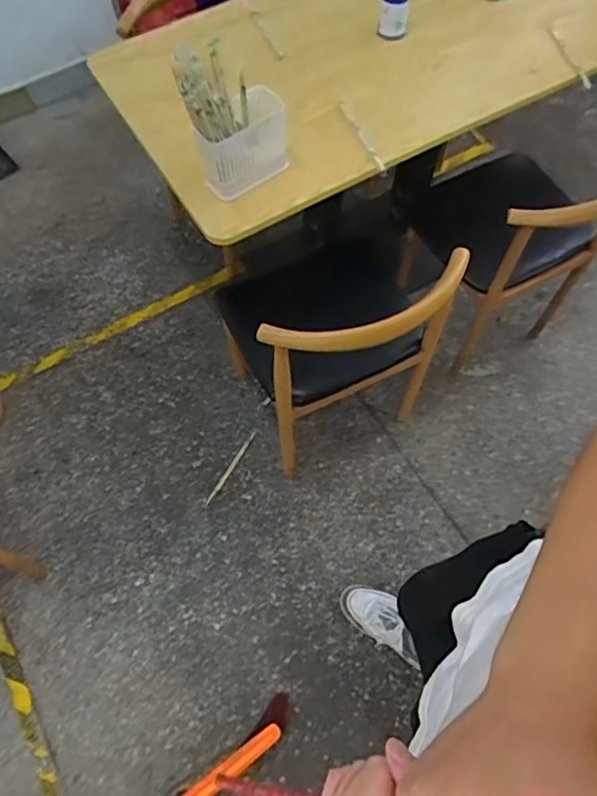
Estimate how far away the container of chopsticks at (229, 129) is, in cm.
94.8
